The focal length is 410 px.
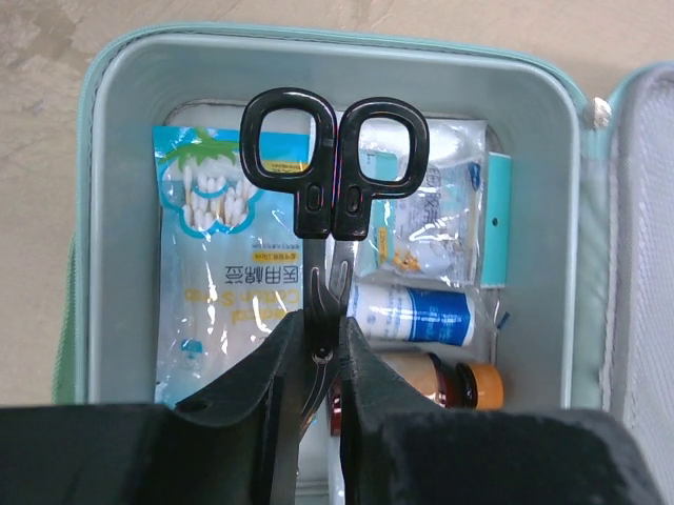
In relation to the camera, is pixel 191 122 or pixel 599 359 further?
pixel 191 122

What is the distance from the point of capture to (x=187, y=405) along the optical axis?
0.072m

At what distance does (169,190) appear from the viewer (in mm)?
226

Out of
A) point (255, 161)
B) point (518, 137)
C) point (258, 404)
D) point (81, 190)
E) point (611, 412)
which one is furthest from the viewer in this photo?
point (518, 137)

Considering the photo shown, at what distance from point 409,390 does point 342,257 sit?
6.7 cm

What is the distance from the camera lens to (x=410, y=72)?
0.194 m

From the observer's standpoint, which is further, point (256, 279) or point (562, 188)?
point (256, 279)

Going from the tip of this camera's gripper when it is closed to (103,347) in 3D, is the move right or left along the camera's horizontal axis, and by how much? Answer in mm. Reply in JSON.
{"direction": "left", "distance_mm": 94}

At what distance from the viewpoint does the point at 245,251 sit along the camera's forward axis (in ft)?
0.757

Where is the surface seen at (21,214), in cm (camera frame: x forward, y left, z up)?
(24.1, 19.2, 2.5)

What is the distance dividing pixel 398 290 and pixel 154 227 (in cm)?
14.0

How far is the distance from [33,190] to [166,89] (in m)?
0.111

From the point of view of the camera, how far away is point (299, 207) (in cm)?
13.6

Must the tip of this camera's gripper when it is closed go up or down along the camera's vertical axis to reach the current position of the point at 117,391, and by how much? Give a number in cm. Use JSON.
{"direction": "down", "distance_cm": 3.8}

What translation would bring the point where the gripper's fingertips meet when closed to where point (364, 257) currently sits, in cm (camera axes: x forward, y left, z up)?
(7.6, -2.0, 2.4)

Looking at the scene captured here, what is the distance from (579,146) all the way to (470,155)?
0.064m

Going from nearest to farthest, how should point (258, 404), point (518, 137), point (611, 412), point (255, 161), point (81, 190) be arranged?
point (258, 404) < point (255, 161) < point (81, 190) < point (611, 412) < point (518, 137)

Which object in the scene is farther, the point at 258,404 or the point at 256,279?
the point at 256,279

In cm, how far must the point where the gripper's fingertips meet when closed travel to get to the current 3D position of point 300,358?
2.7

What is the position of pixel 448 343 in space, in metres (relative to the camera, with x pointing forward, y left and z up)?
(0.235, -0.060, -0.050)

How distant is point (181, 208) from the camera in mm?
227

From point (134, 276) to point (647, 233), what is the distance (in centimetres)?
24.6

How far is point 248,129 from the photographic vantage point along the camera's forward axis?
13.0 cm

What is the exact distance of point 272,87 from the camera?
21.6cm

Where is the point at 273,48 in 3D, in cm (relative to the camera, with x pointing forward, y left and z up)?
(17.6, 3.1, 9.0)

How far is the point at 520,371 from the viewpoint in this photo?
0.735 feet

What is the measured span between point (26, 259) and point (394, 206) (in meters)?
0.219
